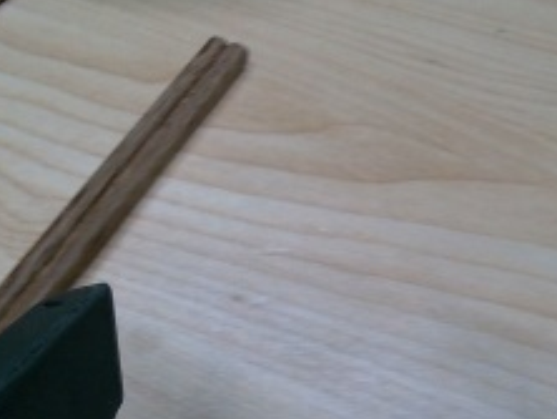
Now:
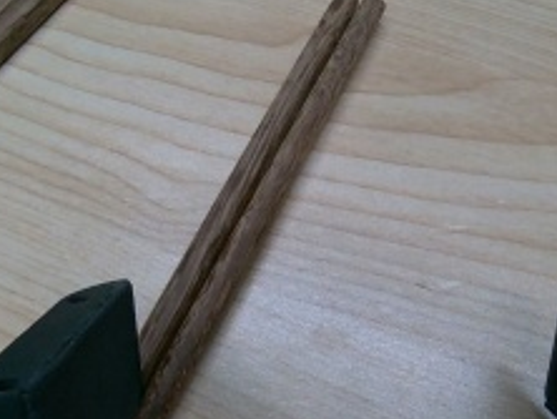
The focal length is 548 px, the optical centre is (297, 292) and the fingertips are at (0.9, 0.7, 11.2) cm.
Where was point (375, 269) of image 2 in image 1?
[196, 282]
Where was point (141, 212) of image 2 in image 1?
out of view
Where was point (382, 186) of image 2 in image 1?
[219, 211]
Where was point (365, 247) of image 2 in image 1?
[191, 262]
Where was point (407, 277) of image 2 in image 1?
[225, 290]
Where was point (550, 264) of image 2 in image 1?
[354, 286]
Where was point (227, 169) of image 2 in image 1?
[78, 186]
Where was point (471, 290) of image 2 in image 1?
[279, 304]
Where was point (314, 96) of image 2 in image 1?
[164, 127]
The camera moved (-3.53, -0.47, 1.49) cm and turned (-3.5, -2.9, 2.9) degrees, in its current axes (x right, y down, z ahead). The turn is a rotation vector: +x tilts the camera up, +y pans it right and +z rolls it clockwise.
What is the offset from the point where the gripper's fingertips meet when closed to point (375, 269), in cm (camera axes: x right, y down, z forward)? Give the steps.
In image 1: (196, 282)
Lens distortion: small
Without the rotation = (196, 282) rotated by (3.5, 2.9, -2.9) degrees = (223, 253)
Shift in x = 223 − 375 = -152 px
Pixels from centre = 223 − 297 = -74 px
Depth = (focal length × move right − pixels from centre × move ahead) / shift = (548 × (-3.53) − (-74) × 1.49) / (-152) = (-1934.44 − (-110.26)) / (-152) = -1824.18 / (-152) = 12.0 cm
Right of the camera = (x − centre x) × depth / focal length = (375 − 297) × 12.0 / 548 = 1.7 cm
Down from the camera = (y − centre y) × depth / focal length = (269 − 292) × 12.0 / 548 = -0.5 cm
From the fingertips = (right, down, depth) − fingertips = (1.7, -0.5, 12.0) − (0.9, 0.7, 11.2) = (0.8, -1.2, 0.8) cm
Would closing now pinch that exact spot? maybe
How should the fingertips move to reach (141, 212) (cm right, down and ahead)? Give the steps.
In image 1: out of view, so can't triangulate
Depth ≈ 12.9 cm
Right of the camera = (x − centre x) × depth / focal length = (141 − 297) × 12.9 / 548 = -3.7 cm
Down from the camera = (y − centre y) × depth / focal length = (212 − 292) × 12.9 / 548 = -1.9 cm
From the fingertips = (right, down, depth) − fingertips = (-3.7, -1.9, 12.9) − (0.9, 0.7, 11.2) = (-4.6, -2.6, 1.7) cm
Would closing now pinch that exact spot? no
